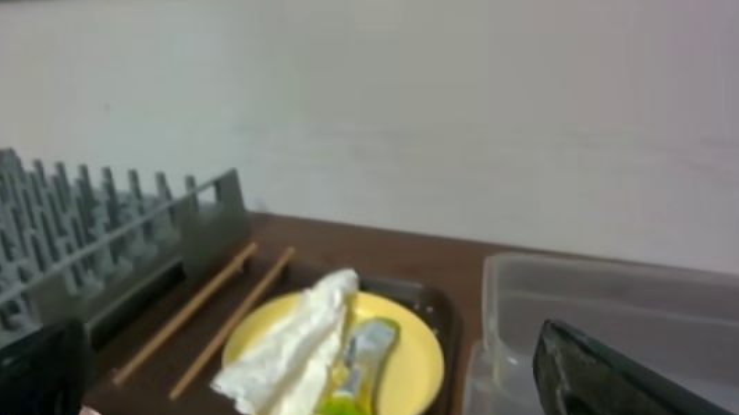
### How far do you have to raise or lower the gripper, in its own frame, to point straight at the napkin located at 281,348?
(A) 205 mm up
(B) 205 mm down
B

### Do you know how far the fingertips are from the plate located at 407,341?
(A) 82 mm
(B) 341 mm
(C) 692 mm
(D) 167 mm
B

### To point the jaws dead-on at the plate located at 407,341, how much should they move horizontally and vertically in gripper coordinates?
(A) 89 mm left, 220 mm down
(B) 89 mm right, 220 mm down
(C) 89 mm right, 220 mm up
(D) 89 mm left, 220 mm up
B

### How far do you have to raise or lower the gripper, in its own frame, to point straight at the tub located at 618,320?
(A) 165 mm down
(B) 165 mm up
A

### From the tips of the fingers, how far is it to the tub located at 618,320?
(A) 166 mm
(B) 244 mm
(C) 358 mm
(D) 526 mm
C

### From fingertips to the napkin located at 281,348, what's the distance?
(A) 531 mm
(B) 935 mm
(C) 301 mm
C

